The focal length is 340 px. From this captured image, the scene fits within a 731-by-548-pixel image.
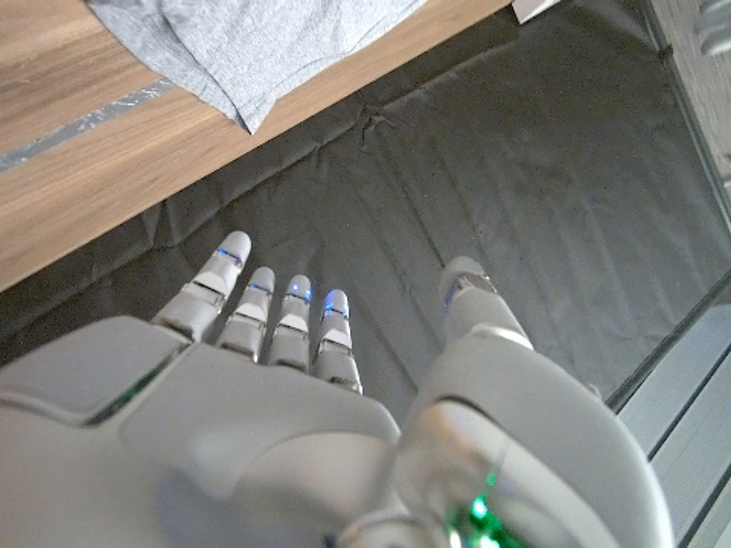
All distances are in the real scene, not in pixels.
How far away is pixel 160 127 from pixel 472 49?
67.4 centimetres

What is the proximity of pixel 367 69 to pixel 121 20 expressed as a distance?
48.9 centimetres

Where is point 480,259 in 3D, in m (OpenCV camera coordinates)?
(0.225, -0.026, 0.717)

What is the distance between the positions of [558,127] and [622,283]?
369mm

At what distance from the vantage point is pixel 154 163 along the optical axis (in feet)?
1.214

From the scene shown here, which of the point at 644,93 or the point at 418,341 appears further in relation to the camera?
the point at 644,93

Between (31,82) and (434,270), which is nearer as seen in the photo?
(31,82)

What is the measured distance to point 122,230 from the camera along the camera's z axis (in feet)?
1.511

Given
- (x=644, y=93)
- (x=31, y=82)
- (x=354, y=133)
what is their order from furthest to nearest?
(x=644, y=93) > (x=354, y=133) > (x=31, y=82)

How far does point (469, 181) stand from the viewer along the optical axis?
72.0cm

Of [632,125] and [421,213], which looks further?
[632,125]

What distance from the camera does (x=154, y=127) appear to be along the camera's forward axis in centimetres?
30.5

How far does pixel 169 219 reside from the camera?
1.605 ft

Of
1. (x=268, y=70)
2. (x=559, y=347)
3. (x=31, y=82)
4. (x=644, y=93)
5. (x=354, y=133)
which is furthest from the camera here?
(x=644, y=93)

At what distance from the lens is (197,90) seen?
29.7 centimetres

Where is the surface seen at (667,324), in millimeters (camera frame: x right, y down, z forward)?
(727, 117, 930)

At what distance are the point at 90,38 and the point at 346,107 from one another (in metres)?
0.482

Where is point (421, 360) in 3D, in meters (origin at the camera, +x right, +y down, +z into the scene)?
(0.099, 0.149, 0.645)

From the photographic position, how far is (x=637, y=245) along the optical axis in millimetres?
909

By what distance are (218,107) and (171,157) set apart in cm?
9.1

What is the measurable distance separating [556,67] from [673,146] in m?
0.408

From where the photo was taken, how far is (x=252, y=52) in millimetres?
292

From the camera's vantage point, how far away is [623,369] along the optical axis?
856mm
